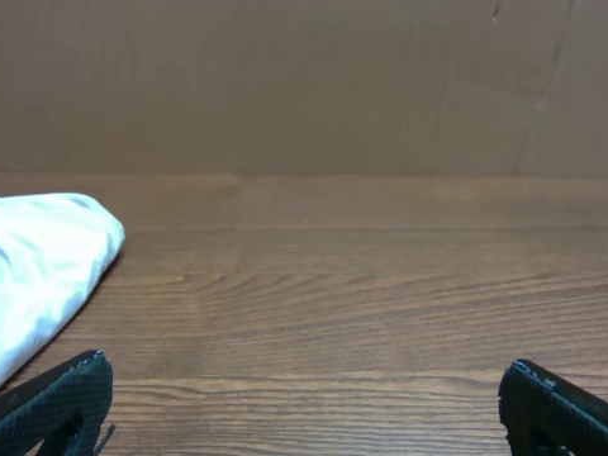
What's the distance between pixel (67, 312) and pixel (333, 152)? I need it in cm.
39.7 cm

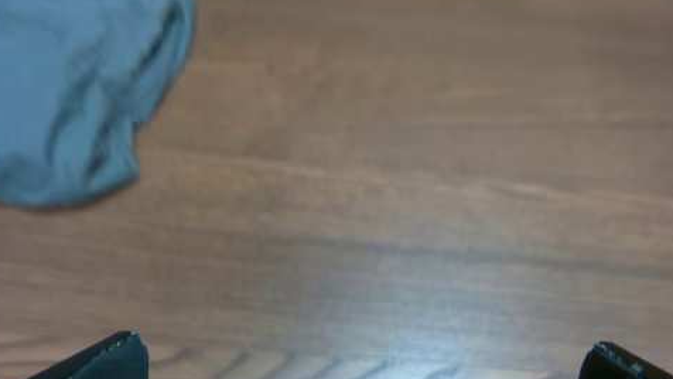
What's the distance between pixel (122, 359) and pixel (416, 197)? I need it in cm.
31.6 cm

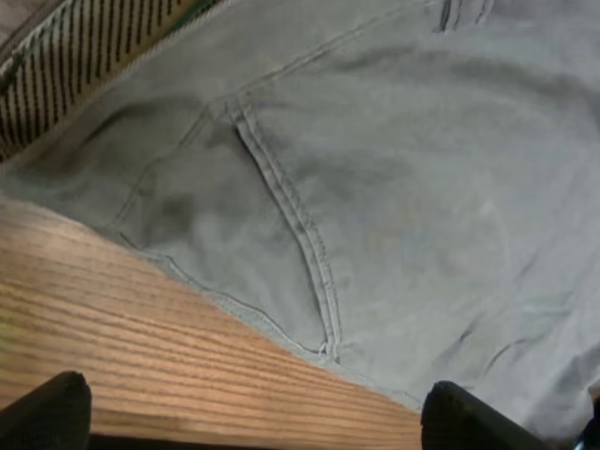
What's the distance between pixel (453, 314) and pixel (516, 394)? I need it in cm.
14.9 cm

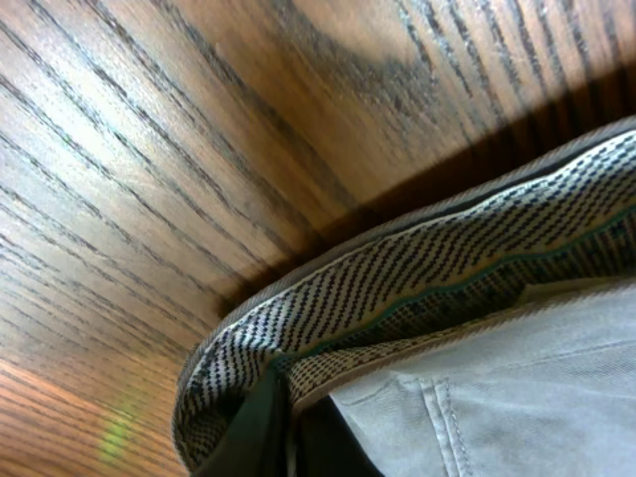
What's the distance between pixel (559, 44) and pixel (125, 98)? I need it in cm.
6.5 cm

